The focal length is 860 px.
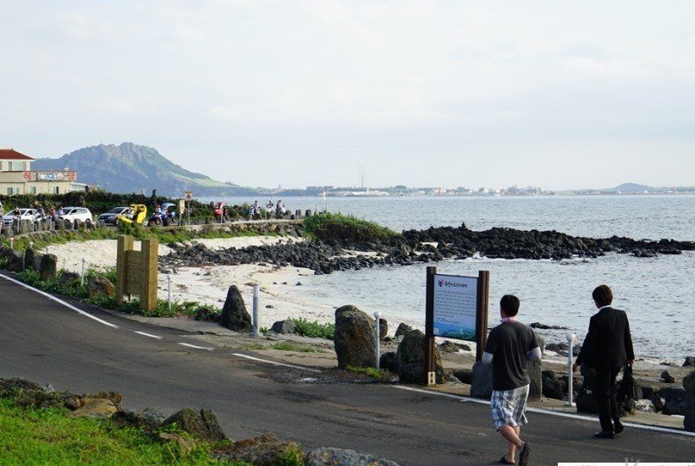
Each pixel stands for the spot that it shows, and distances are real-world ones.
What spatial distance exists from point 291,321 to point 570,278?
1277 inches

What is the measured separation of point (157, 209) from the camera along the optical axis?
6212cm

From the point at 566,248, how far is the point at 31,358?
62.2m

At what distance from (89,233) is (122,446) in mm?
43971

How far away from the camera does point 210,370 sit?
1529 cm

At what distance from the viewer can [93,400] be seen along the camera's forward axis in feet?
36.0

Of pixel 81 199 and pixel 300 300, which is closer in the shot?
pixel 300 300

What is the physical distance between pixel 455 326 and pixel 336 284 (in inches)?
1336

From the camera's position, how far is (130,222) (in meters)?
54.7

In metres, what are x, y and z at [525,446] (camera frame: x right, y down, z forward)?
(1.79, 2.16, 8.68)

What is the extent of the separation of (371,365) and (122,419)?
21.3 feet

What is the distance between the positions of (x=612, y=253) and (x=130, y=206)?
39119 mm

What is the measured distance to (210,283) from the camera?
141 feet

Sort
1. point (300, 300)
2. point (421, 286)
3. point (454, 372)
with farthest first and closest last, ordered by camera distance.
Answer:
1. point (421, 286)
2. point (300, 300)
3. point (454, 372)

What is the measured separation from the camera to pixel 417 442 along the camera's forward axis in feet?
33.1

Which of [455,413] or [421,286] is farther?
[421,286]

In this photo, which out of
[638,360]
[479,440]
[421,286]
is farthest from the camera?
[421,286]

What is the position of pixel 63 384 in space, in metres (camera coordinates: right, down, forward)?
(-4.52, 2.41, 13.68)

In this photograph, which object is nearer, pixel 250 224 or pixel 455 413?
pixel 455 413

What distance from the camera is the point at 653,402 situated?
16065 millimetres

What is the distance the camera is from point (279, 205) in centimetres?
7937

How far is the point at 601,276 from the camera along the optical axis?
174ft

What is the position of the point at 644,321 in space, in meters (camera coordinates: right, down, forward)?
(11.83, 3.54, 34.37)
